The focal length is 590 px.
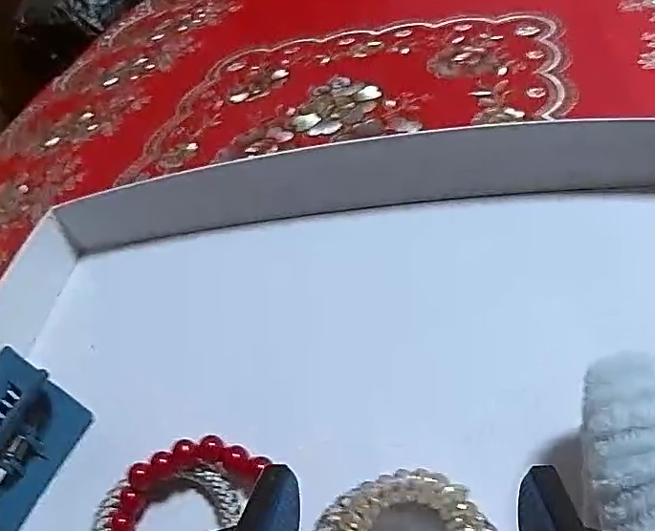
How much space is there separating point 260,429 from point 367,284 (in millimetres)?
73

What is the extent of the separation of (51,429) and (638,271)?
0.787 feet

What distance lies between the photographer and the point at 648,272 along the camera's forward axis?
7.81 inches

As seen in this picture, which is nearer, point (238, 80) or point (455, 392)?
point (455, 392)

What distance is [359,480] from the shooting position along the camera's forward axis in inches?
6.88

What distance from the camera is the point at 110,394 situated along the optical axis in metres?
0.24

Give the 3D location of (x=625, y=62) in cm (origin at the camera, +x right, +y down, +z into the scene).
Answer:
(18.0, -13.2, 32.0)

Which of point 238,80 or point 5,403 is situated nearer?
point 5,403

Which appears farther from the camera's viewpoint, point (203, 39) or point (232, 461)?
point (203, 39)

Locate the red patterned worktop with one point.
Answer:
(395, 66)

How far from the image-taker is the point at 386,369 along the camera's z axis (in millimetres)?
203

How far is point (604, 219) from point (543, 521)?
16.3cm

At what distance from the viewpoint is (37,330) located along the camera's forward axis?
28.7cm

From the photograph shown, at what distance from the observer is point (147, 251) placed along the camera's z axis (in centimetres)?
30.1

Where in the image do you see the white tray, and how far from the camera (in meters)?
(395, 200), 0.264 meters

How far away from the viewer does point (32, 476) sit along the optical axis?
0.21 metres

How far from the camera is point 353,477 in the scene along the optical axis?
6.96 inches

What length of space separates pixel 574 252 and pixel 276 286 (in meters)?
0.12

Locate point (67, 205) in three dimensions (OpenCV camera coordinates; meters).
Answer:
(-0.144, -0.036, 0.305)

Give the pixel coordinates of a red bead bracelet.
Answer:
[163, 515]
